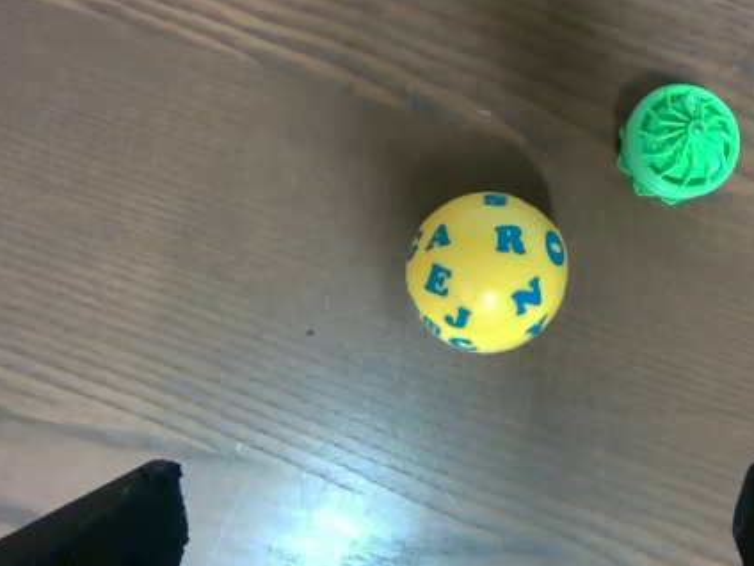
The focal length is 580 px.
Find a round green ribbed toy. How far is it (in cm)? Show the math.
Pixel: (680, 155)
Opposite edges: (621, 144), (738, 144)
Size in pixels = 738 - 621 = 117 px
Physical size ~ 5.2 cm
Depth = focal length * physical size / size in pixels = 580 * 5.2 / 117 = 25.8 cm
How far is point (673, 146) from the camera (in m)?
0.26
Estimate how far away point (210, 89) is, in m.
0.28
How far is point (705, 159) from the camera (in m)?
0.26
